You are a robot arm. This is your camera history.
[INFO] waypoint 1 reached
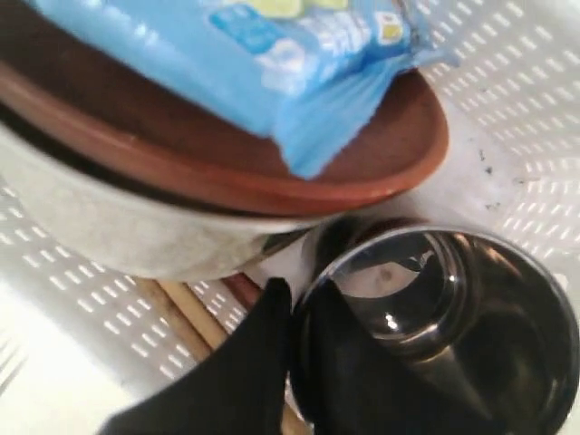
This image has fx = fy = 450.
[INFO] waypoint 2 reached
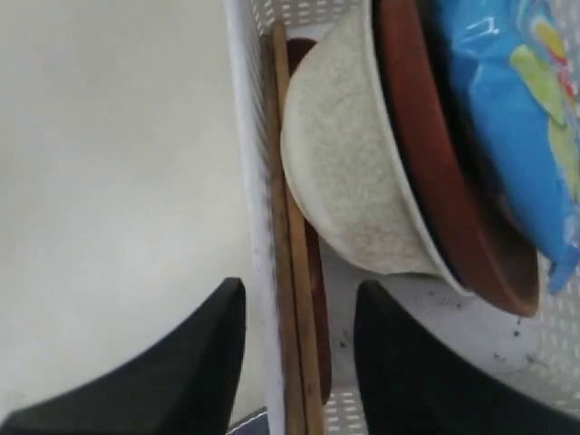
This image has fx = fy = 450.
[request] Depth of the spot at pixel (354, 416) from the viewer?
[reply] Approximately 233 millimeters.
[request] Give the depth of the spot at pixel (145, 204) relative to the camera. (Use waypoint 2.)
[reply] Approximately 242 millimeters.
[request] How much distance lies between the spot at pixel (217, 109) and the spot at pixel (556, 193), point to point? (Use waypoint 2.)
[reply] Approximately 180 millimeters.
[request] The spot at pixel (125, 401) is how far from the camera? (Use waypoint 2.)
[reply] Approximately 61 millimeters.
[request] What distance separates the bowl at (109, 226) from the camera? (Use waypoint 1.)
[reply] Approximately 102 millimeters.
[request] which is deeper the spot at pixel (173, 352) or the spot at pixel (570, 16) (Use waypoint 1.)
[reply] The spot at pixel (173, 352).
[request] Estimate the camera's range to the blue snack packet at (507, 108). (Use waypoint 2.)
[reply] Approximately 104 millimeters.
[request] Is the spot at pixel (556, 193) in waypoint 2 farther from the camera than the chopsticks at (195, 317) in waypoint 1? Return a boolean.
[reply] False
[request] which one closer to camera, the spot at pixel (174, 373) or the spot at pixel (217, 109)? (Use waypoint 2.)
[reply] The spot at pixel (174, 373).
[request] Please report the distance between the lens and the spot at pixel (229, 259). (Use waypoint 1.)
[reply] Approximately 119 millimeters.
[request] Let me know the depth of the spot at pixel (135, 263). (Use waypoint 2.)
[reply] Approximately 240 millimeters.
